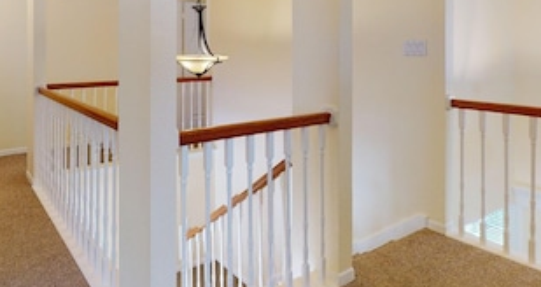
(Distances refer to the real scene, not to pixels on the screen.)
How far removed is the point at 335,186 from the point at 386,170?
133cm

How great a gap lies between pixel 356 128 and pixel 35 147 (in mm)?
2853

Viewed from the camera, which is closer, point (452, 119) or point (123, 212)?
point (123, 212)

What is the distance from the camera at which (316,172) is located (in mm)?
2455

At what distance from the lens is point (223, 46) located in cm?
528

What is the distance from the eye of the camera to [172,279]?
1715 millimetres

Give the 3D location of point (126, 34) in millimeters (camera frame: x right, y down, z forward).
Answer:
(-588, -448, 1667)

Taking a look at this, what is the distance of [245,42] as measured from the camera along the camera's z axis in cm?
493

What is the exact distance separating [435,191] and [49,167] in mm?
2963

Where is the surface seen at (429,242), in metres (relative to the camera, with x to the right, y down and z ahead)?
(1.00, 0.61, 2.94)

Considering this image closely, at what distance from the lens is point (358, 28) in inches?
144

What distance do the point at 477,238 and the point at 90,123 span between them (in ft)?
8.33

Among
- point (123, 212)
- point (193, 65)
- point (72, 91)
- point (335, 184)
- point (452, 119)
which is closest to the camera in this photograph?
point (123, 212)

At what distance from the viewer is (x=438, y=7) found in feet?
9.86

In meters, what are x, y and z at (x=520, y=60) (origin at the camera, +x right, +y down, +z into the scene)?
(2.45, -0.85, 4.41)

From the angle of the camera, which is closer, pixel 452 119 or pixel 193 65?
pixel 452 119

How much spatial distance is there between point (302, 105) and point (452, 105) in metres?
1.15

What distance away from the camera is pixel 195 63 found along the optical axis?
12.5 ft

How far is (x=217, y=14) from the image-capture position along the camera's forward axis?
5302 millimetres

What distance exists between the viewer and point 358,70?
3.72 meters

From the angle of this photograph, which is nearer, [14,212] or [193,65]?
[14,212]

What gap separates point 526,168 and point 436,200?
6.01ft

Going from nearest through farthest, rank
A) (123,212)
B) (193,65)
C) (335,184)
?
1. (123,212)
2. (335,184)
3. (193,65)
